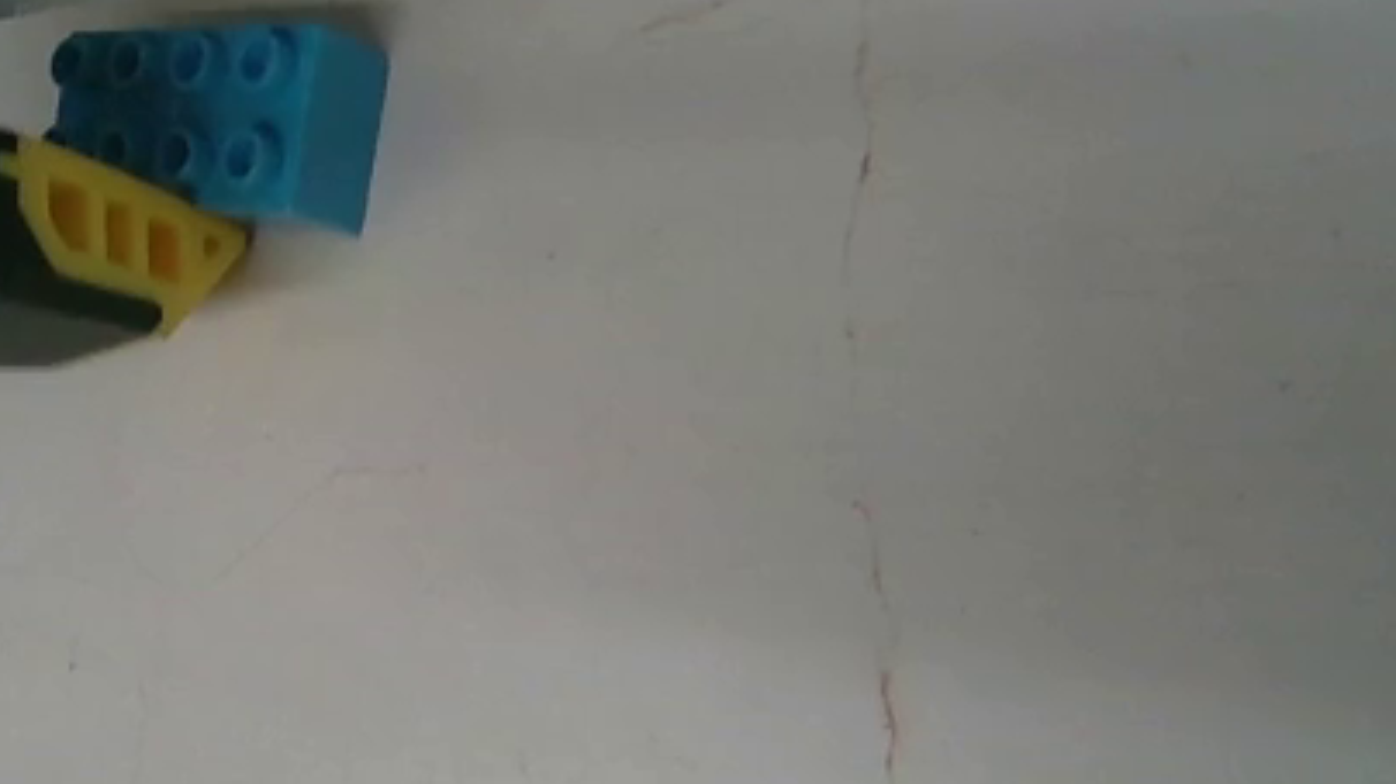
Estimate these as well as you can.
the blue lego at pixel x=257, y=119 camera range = 0.225 m
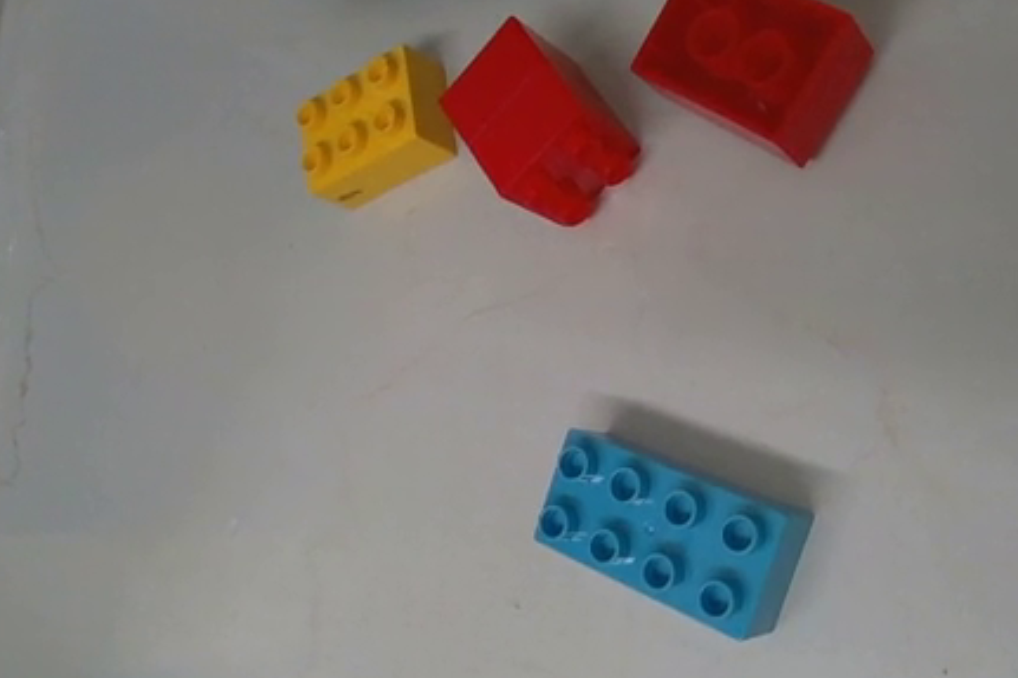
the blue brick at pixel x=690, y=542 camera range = 0.221 m
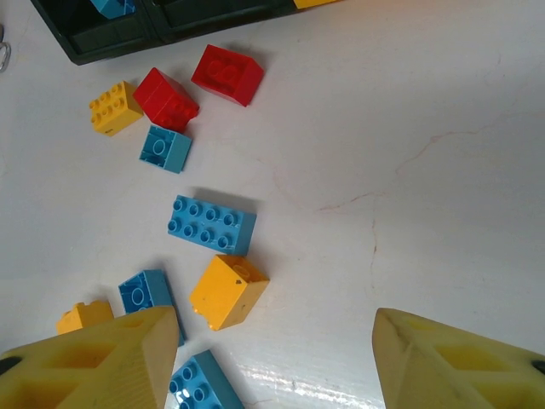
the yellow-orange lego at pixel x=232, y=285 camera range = 0.214 m
